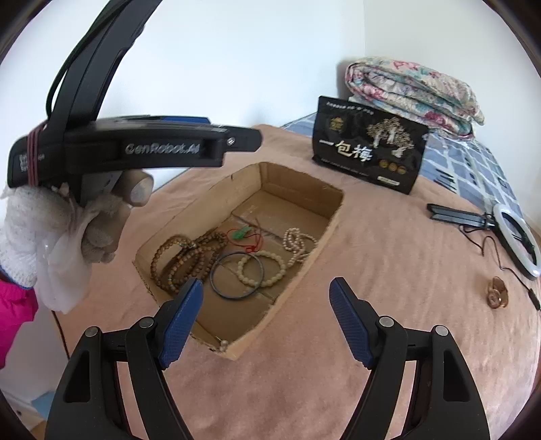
> So how far away from us is the surface at (x=400, y=222) in this picture? (in centimetres)
The distance between the lens and the surface at (x=400, y=222) is 30.8 centimetres.
> how far is it the surface at (x=317, y=152) to the surface at (x=131, y=182)
(in centimetres)
The distance from the surface at (x=317, y=152) to the surface at (x=131, y=182) is 38.9 centimetres.
> Please compare the surface at (x=202, y=100) and the surface at (x=317, y=57) and say which is nearer to the camera.
Of the surface at (x=202, y=100) and the surface at (x=317, y=57), the camera is closer to the surface at (x=202, y=100).
> Find the depth of the surface at (x=131, y=182). (in centimetres)
From where the picture was taken, the surface at (x=131, y=182) is about 10.8 centimetres away.
